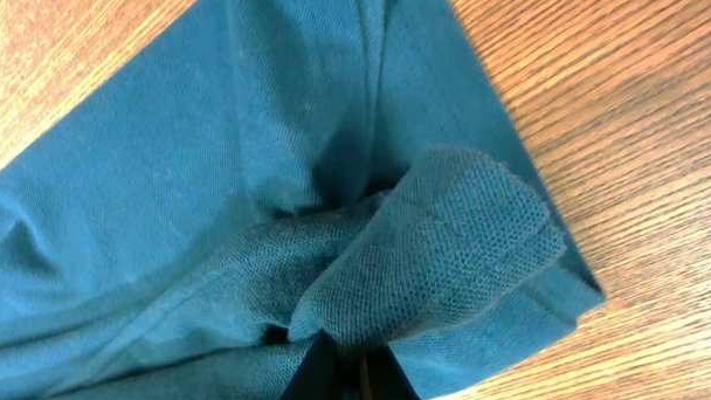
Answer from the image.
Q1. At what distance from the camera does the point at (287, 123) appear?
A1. 0.150 meters

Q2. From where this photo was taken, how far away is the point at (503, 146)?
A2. 0.140 meters

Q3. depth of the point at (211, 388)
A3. 0.181 meters

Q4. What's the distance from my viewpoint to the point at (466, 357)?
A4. 0.140 meters

